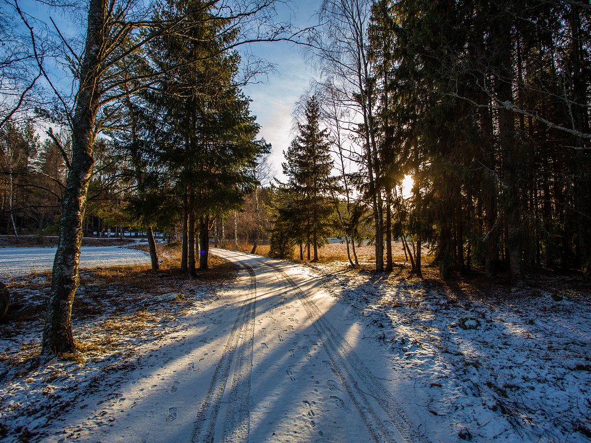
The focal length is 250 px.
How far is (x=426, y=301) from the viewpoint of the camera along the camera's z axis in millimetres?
7560

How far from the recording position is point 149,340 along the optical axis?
17.2 ft

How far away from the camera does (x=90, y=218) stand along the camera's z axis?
45.3 meters

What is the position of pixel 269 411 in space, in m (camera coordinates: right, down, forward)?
(-0.30, 2.29, 3.04)

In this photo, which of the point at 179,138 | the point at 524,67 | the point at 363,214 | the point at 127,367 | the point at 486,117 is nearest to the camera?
the point at 127,367

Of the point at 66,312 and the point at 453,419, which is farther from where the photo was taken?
the point at 66,312

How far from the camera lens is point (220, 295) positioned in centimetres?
907

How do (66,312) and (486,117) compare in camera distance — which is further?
(486,117)

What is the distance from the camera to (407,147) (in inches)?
413

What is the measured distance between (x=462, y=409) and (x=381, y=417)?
103cm

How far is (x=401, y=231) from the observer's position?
35.7ft

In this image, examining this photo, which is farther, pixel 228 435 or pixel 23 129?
pixel 23 129

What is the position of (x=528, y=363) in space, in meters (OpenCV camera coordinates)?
(3.67, 2.23, 3.80)

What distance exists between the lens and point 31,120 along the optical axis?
18.4 feet

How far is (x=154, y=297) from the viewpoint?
856 cm

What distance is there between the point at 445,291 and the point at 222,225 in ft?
111

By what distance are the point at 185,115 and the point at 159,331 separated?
9.82 m

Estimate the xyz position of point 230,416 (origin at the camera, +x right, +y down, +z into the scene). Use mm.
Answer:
(-751, 2287, 2985)

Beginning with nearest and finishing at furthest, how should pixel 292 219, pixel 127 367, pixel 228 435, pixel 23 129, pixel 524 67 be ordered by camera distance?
pixel 228 435
pixel 127 367
pixel 23 129
pixel 524 67
pixel 292 219

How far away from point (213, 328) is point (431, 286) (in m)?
7.94

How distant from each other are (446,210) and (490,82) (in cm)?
486

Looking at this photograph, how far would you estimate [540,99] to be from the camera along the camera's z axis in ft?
29.2

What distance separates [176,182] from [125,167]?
281 cm
